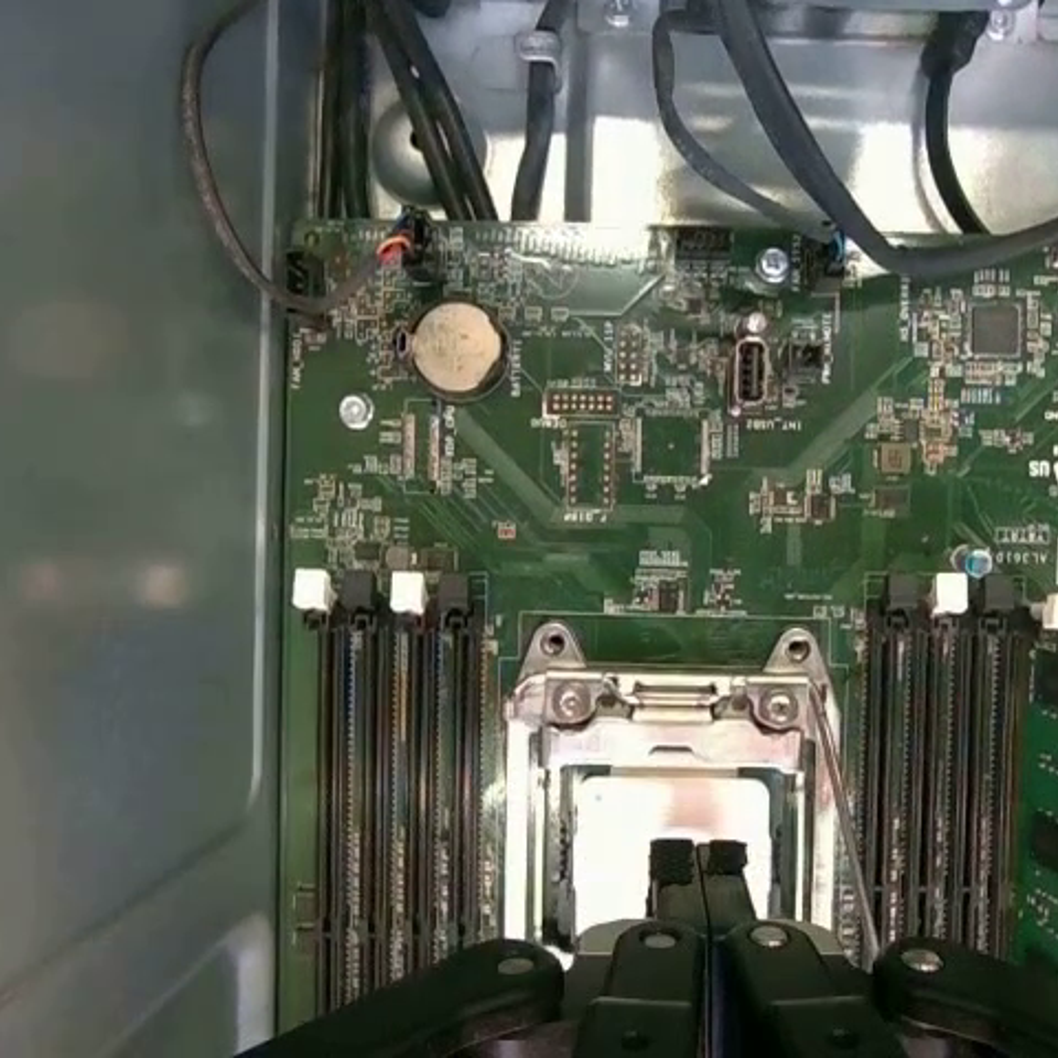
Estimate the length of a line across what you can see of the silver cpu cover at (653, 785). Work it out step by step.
Real size ~ 7.4 cm
Edge pixels: (506, 783), (833, 788)
Apparent size = sqrt((833 - 506)**2 + (788 - 783)**2) = 327 px
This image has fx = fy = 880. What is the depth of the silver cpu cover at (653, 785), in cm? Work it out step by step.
Distance from the camera = focal length * real size / apparent size = 880 * 7.4 / 327 = 19.9 cm
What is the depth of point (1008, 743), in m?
0.20
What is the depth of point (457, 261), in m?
0.20
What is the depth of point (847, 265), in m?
0.20
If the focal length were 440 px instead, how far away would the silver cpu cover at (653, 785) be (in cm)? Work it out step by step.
Distance from the camera = focal length * real size / apparent size = 440 * 7.4 / 327 = 10.0 cm
